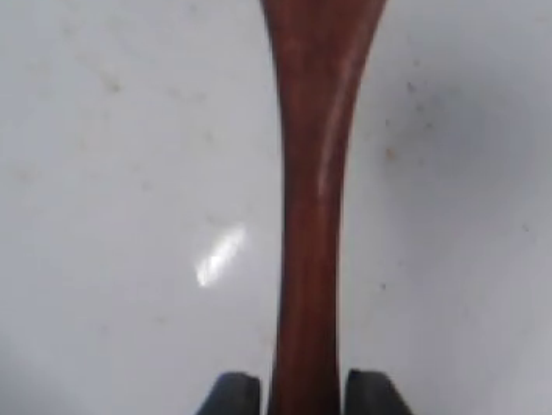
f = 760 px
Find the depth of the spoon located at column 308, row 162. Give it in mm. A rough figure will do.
98 millimetres
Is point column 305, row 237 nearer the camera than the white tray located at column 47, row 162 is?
Yes
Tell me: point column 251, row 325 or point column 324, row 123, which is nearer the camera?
Point column 324, row 123
